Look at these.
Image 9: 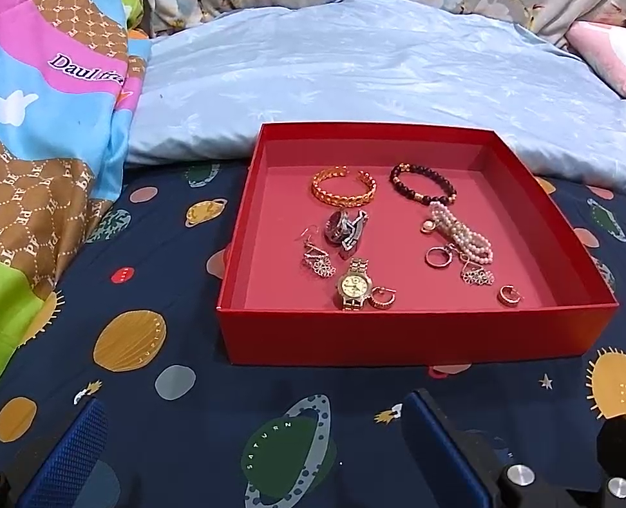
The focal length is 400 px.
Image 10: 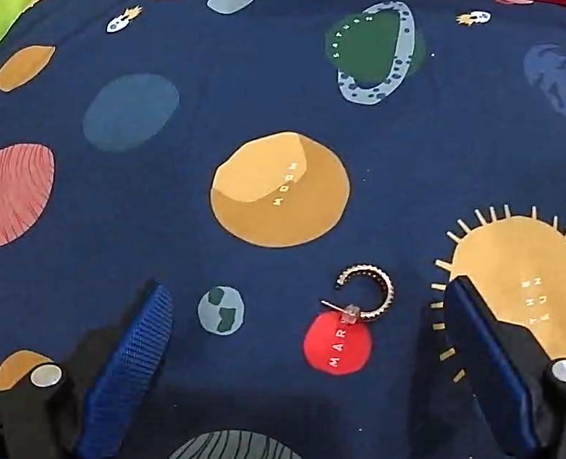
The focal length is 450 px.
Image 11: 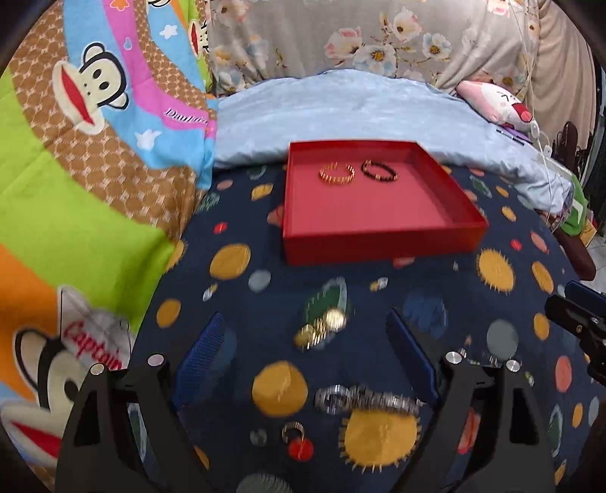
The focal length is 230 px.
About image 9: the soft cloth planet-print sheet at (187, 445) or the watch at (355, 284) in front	the soft cloth planet-print sheet
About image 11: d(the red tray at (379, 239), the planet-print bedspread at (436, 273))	8.4 centimeters
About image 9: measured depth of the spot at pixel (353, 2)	94.5 centimeters
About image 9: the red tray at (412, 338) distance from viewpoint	20.2 centimeters
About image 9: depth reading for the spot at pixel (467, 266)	28.6 centimeters
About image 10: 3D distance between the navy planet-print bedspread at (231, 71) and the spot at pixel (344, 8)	7.0 centimeters
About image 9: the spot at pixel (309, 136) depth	37.6 centimeters
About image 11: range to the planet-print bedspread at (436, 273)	23.1 centimeters
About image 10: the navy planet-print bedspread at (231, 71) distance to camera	17.7 centimeters
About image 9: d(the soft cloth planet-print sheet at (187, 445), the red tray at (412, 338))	13.1 centimeters
